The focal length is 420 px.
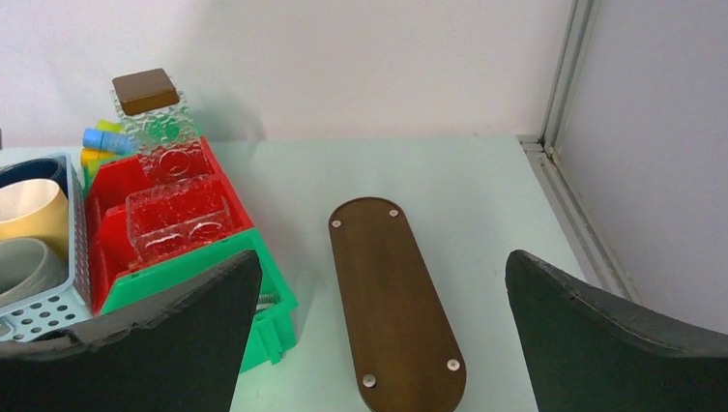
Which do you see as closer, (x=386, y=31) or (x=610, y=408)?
(x=610, y=408)

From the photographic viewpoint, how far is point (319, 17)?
0.643 metres

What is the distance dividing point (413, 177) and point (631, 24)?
1.140 ft

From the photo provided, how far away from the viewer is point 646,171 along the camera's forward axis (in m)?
0.481

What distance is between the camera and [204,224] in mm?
453

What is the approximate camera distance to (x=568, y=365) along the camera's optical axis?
0.096 meters

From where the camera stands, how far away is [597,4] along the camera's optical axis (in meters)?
0.579

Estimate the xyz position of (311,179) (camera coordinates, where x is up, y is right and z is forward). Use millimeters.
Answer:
(42, -81, 661)

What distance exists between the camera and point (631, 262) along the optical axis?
50.7 cm

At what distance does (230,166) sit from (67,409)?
672 millimetres

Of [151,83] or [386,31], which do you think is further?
[386,31]

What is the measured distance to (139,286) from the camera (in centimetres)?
41.5

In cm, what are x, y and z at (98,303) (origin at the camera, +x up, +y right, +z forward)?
(-10.0, -27.2, 43.3)

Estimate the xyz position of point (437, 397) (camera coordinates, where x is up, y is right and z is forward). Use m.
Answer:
(-0.171, 0.066, 0.365)

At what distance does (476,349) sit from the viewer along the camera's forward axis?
419 millimetres

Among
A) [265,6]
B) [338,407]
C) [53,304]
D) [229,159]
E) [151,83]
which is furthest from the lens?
[229,159]

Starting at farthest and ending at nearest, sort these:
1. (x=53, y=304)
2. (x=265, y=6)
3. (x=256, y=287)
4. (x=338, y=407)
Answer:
(x=265, y=6)
(x=53, y=304)
(x=338, y=407)
(x=256, y=287)

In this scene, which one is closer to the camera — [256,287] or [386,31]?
[256,287]

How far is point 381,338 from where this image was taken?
1.348 ft

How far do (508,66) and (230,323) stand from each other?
0.678 m

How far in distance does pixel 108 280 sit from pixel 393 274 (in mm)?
311

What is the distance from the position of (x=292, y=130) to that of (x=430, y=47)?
0.285m
